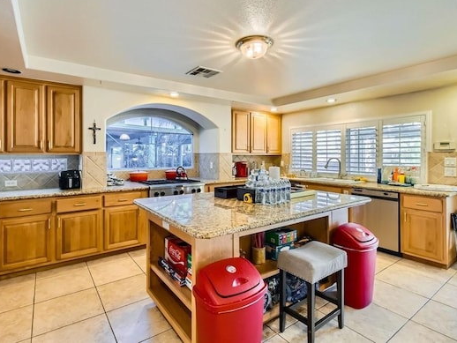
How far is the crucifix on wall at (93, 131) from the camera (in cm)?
362.1
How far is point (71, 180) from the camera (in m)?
3.479
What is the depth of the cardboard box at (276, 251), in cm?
229.3
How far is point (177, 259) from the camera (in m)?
2.137
